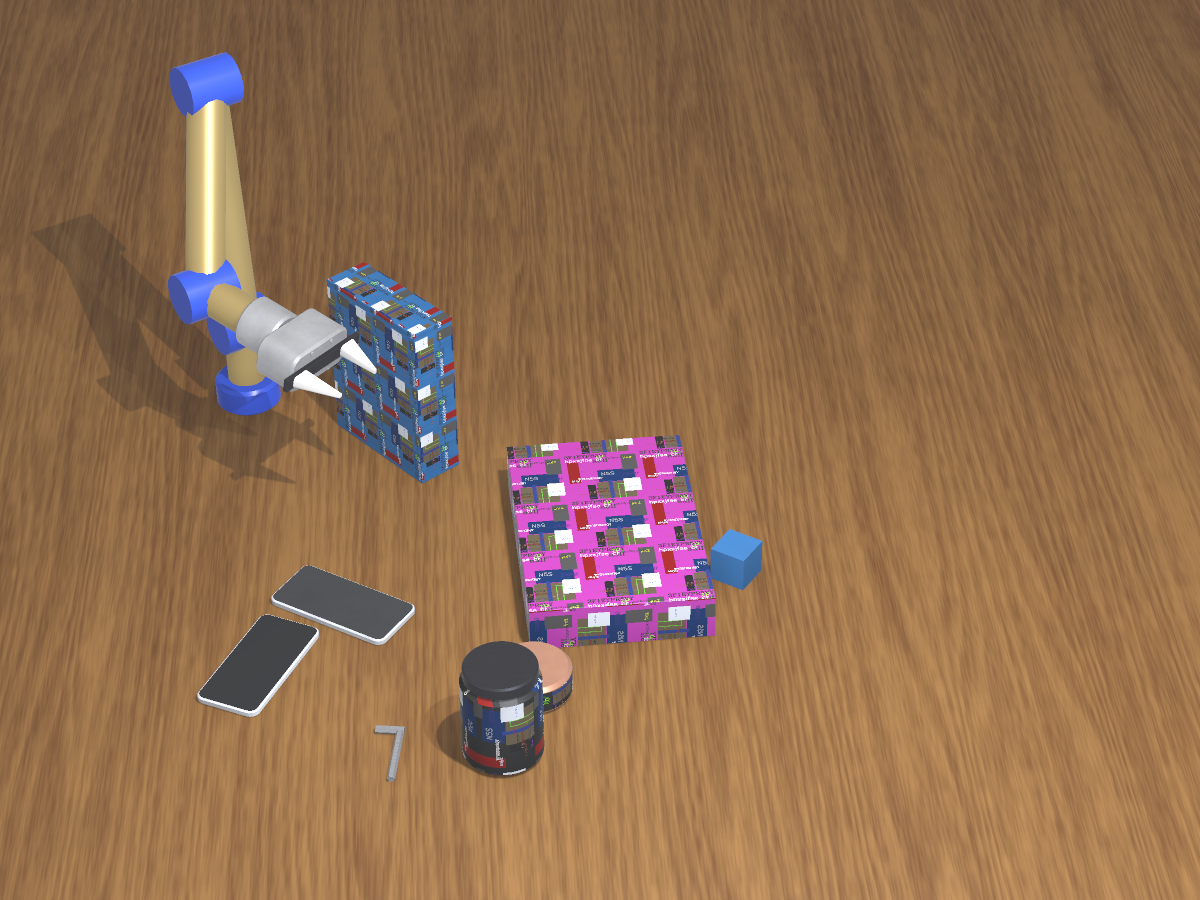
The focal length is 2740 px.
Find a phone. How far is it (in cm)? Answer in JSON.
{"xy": [343, 605], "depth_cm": 303.0}
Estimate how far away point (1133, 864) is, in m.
2.708
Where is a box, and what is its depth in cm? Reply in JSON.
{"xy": [404, 377], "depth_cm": 315.1}
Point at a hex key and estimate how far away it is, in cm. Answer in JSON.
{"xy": [396, 746], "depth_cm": 284.5}
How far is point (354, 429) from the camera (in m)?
3.292
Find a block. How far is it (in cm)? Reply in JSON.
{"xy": [736, 559], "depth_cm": 303.8}
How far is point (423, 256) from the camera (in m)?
3.625
